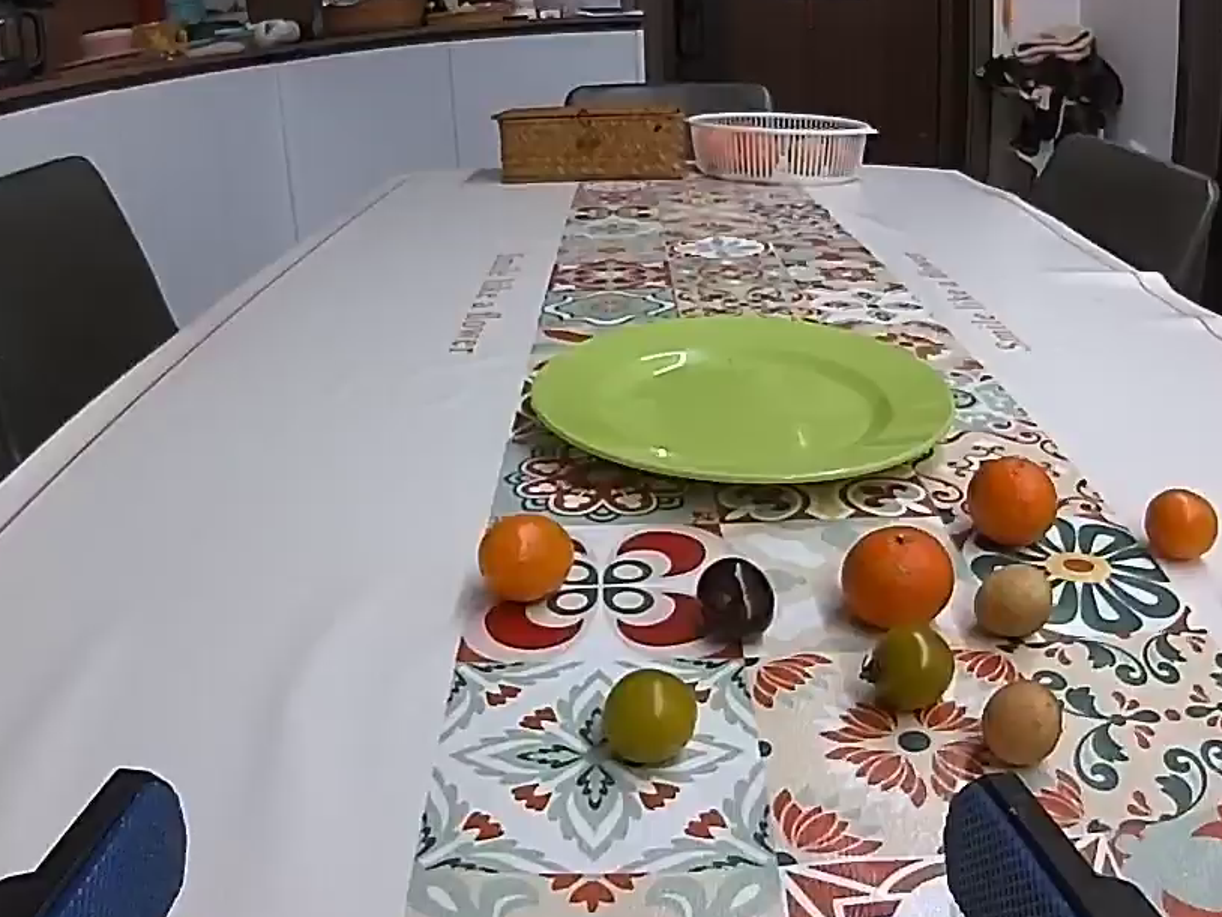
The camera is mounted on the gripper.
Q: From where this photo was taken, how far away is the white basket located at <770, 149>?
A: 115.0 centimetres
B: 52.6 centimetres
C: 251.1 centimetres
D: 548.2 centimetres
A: A
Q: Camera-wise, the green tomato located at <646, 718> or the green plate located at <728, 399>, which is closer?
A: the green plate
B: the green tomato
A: B
